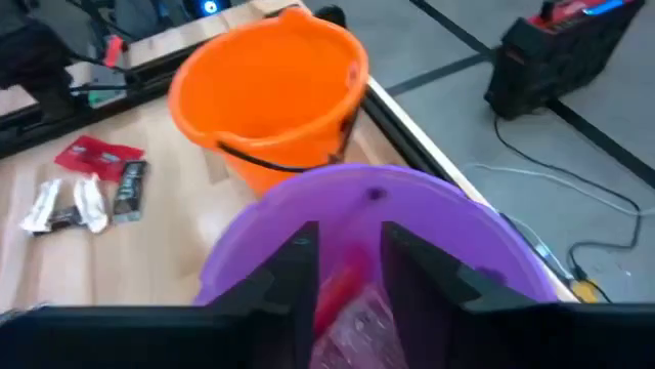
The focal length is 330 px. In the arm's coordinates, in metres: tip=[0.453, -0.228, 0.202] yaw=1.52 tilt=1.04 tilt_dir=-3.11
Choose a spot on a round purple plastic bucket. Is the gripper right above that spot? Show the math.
Round purple plastic bucket: pixel (323, 196)
Going straight down, the gripper lands at: (372, 358)
Gap right in the picture ≈ -0.023 m
Gap up in the picture ≈ 0.079 m
Picture right, in the arm's axes = (cos(yaw), sin(yaw)) = (cos(1.52), sin(1.52)) = (0.051, 0.999)
Picture up, in the arm's axes = (-sin(yaw), cos(yaw)) = (-0.999, 0.051)
Move = gap right · picture right + gap up · picture up = -0.023 · (0.051, 0.999) + 0.079 · (-0.999, 0.051) = (-0.080, -0.019) m
Goal = tip + move = (0.453, -0.228) + (-0.080, -0.019) = (0.373, -0.247) m
Length of the move = √((-0.080)² + (-0.019)²) = 0.082 m
Lined up (within 0.02 m)? 0.082 ≥ 0.02, so no
